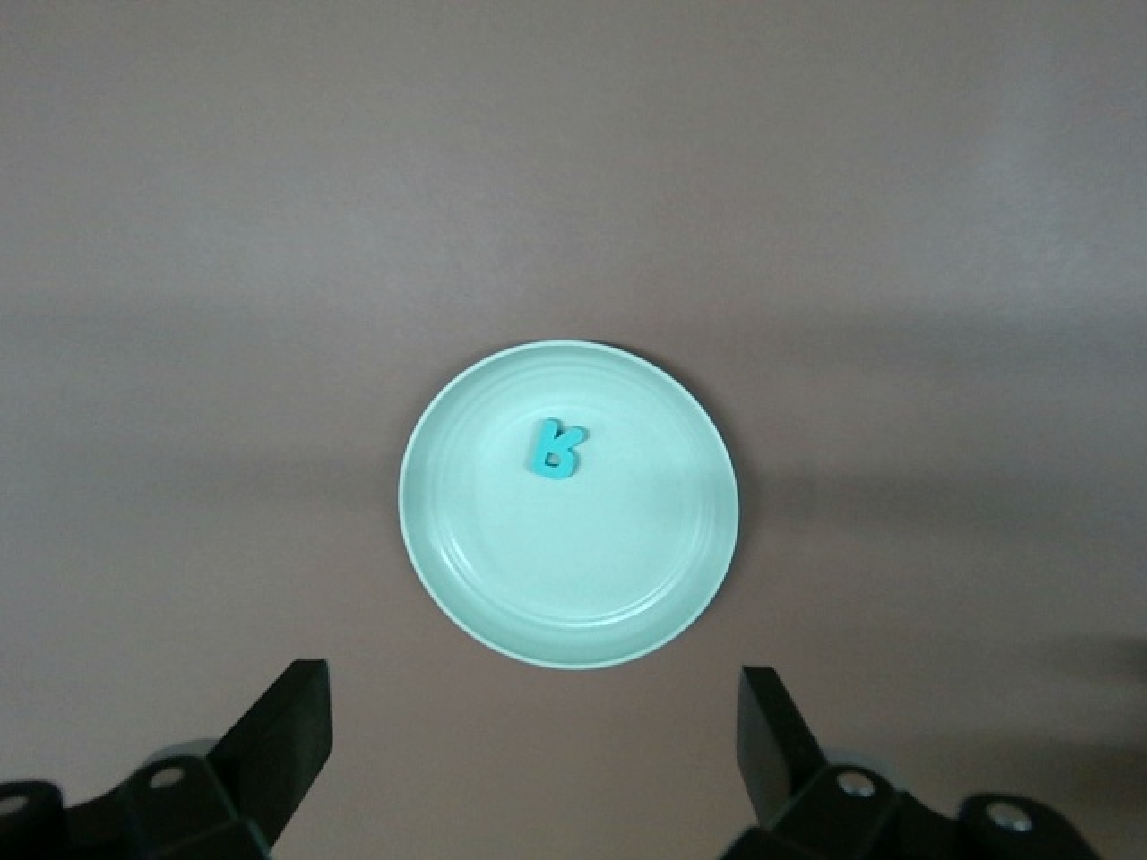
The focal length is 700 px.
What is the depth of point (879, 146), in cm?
37.1
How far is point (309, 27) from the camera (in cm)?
39.1
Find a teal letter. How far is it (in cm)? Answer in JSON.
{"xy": [556, 461], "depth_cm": 41.9}
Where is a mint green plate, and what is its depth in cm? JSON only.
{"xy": [579, 572], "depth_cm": 43.1}
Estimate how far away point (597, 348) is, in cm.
38.3
